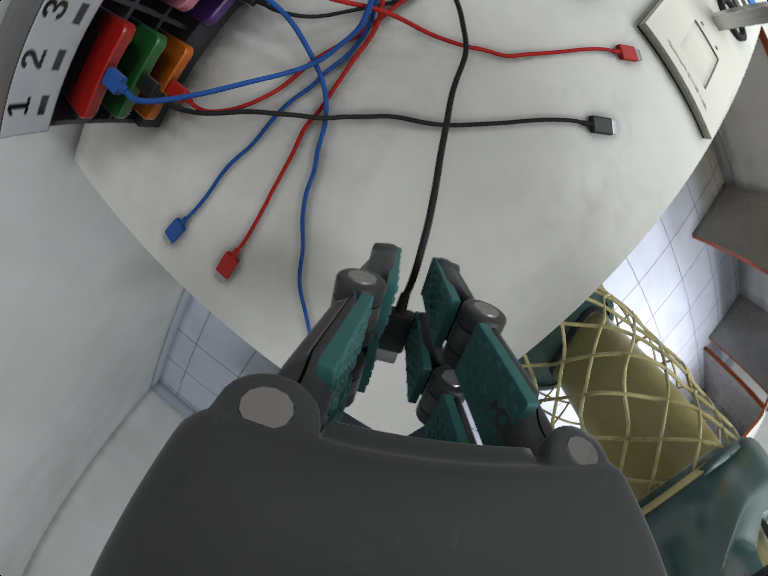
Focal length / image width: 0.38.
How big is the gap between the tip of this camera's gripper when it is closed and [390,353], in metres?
0.033

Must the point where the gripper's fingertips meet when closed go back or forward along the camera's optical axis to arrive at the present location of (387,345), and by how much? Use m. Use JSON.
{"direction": "forward", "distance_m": 0.019}

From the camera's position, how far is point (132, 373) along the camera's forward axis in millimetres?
926

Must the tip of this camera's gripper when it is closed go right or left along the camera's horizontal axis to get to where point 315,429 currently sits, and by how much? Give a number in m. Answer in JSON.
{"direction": "left", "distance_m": 0.018}

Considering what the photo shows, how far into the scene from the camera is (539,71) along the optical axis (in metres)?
0.164

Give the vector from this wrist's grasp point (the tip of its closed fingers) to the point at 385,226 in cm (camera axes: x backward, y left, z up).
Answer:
(-9.8, 0.7, 6.1)

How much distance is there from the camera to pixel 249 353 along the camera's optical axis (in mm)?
1242

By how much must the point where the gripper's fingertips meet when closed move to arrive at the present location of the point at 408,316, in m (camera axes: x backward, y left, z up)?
(-0.012, -0.003, -0.002)

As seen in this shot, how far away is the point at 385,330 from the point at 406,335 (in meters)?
0.011

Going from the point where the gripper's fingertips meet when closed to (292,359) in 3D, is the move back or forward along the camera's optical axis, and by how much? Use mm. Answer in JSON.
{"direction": "back", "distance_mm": 73}

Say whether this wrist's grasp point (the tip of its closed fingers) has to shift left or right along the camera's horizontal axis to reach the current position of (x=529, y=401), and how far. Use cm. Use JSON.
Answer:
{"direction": "right", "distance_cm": 2.3}

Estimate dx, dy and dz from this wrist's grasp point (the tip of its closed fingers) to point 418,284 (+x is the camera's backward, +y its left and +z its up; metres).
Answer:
(-0.117, -0.021, 0.015)

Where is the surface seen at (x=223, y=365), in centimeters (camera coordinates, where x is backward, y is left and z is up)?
(-129.2, 82.4, -39.8)

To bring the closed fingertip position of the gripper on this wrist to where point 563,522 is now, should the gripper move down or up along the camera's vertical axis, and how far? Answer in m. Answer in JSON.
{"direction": "down", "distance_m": 0.020}

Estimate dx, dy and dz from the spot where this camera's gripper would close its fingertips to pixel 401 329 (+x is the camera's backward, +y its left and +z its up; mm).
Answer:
(-15, 0, -9)

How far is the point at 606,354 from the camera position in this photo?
18.05 inches

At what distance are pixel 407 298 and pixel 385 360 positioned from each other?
0.039m

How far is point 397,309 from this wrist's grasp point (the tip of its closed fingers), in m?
0.012

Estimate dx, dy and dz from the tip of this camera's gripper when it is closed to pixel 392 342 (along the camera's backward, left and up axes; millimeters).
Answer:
(-18, 4, -16)
